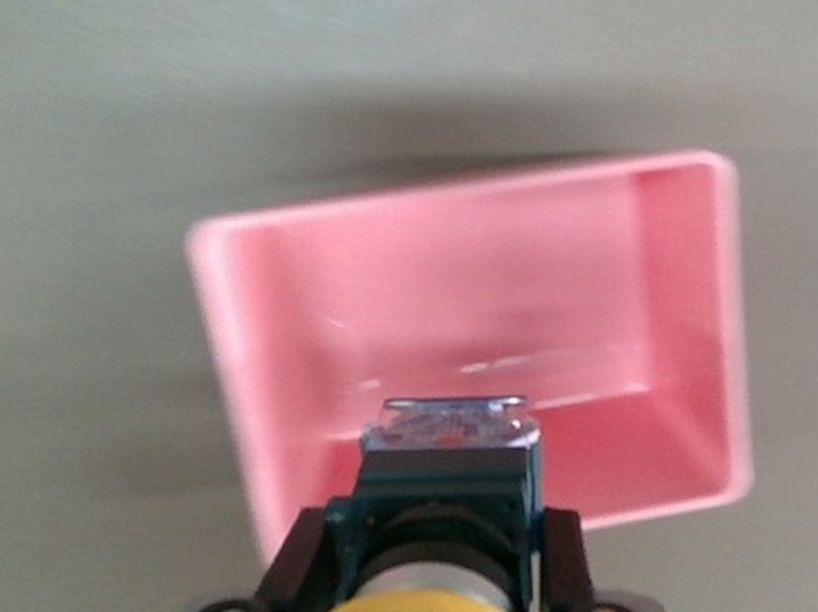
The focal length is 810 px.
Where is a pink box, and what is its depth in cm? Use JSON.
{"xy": [577, 288], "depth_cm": 30.1}
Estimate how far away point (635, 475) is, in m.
0.271
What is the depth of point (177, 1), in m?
0.263
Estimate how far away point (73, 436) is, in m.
0.293
